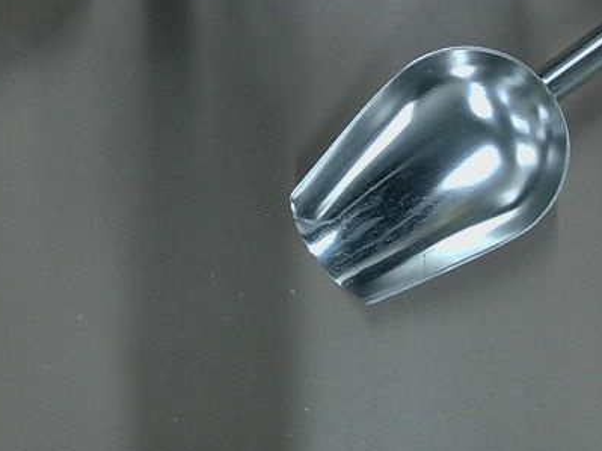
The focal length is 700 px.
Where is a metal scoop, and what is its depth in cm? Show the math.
Location: (447, 168)
Opposite edges: (483, 48), (556, 194)
Apparent span = √((556 - 483)² + (194 - 48)²) = 163 px
True span ≈ 7.9 cm
Depth = focal length × true span / apparent span = 700 × 7.9 / 163 = 33.9 cm
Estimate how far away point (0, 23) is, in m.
0.38
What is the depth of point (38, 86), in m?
0.38
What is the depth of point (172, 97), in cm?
38.1
